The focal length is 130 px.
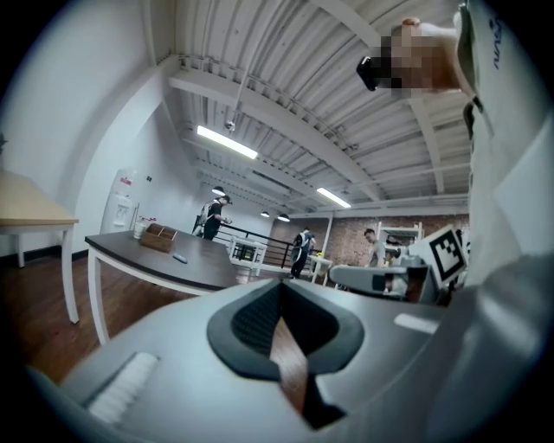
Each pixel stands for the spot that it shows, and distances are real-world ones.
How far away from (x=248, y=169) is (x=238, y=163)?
0.378 metres

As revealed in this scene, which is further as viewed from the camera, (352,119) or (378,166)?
(378,166)

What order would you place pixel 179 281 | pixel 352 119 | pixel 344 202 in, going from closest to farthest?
pixel 179 281 → pixel 352 119 → pixel 344 202

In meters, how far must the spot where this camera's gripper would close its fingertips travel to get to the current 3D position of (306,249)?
3.303

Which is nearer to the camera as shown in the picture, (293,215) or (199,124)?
(199,124)

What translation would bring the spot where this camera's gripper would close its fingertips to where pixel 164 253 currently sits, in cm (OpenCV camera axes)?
(-65.4, 14.8, 49.4)

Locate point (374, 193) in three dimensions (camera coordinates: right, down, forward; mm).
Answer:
(2370, -607, 2723)

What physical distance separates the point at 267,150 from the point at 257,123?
809 millimetres

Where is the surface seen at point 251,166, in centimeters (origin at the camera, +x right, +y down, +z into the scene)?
(-68.3, -138.5, 331.8)

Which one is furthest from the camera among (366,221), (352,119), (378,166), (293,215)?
(293,215)

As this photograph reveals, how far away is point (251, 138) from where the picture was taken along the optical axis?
258.3 cm

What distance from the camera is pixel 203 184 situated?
16.620 ft

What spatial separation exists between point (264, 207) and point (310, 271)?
3.088 metres

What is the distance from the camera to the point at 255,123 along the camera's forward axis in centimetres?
213.0

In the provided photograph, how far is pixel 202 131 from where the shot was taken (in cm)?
181.2

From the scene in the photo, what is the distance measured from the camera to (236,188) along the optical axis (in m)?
5.147

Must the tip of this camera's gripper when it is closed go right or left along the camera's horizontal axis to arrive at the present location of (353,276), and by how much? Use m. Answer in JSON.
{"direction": "right", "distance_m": 0.093}

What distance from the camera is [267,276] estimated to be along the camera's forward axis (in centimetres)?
338.3

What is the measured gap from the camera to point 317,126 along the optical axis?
6.209ft

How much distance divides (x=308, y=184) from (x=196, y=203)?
14.901ft

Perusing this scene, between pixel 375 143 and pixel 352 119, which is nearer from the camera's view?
pixel 352 119

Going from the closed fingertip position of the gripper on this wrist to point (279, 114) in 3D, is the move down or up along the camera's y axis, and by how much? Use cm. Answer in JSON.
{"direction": "up", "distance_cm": 158.1}

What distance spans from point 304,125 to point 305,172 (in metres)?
1.656

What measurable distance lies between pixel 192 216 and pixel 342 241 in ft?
19.253

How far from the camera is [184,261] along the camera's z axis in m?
0.604

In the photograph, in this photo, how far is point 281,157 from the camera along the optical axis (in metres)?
3.071

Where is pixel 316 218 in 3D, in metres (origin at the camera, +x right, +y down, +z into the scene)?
(1.614, 0.008, 5.223)
